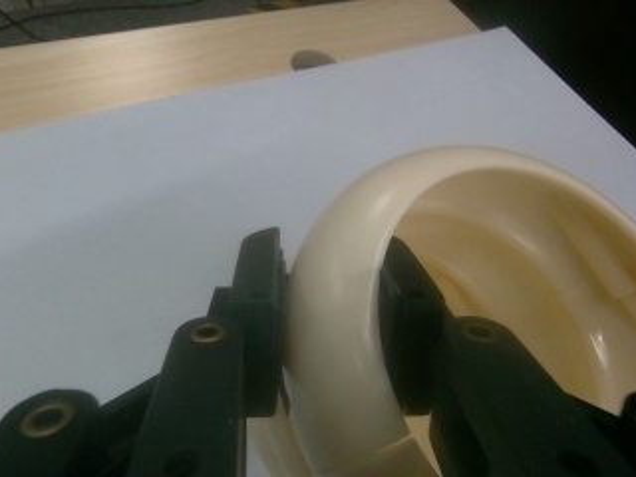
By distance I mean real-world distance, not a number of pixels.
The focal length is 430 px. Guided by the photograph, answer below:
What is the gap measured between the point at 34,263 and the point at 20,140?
86 mm

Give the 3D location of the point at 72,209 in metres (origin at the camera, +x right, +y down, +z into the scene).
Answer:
(-0.142, -0.017, 0.237)

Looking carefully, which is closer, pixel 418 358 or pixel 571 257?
pixel 418 358

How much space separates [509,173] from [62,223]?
22.9 cm

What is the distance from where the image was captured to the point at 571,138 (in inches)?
17.01

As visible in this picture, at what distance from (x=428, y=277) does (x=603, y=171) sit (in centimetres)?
42.1

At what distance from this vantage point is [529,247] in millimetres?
120

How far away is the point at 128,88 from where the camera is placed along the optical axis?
323 mm

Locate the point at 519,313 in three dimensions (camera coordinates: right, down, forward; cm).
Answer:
(6.3, 2.3, 14.1)

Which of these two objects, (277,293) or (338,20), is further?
(338,20)

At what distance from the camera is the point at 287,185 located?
29.6cm

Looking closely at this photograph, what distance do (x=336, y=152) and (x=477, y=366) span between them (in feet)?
0.903

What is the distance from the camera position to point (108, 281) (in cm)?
22.4

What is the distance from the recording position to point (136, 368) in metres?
0.207

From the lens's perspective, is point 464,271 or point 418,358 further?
point 464,271

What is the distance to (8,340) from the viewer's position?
7.66 inches

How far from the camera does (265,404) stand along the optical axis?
2.99 inches

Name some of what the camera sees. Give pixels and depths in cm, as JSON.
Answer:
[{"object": "white counter", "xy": [58, 227], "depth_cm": 22.9}, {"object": "cream pot", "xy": [495, 299], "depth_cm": 15.1}]
